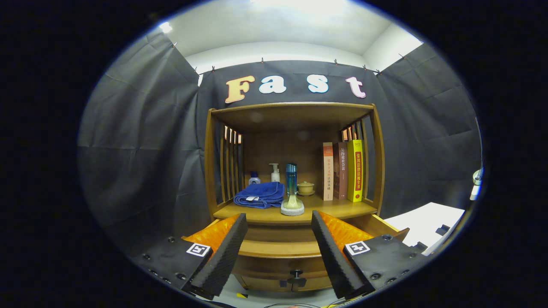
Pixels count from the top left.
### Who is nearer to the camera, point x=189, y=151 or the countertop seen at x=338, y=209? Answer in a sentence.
Of point x=189, y=151 and the countertop seen at x=338, y=209, nearest the camera position is the countertop seen at x=338, y=209.

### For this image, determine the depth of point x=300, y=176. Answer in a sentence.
The estimated depth of point x=300, y=176 from the camera is 29.1 inches.

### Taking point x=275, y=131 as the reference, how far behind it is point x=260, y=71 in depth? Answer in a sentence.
The difference in camera distance, point x=260, y=71 minus point x=275, y=131, is 21.4 inches.

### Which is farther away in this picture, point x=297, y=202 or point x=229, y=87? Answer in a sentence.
Comparing how far point x=297, y=202 and point x=229, y=87 are from the camera, the farther is point x=229, y=87.

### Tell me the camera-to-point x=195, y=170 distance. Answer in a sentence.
Along the camera's viewing axis, point x=195, y=170 is 40.0 inches out.

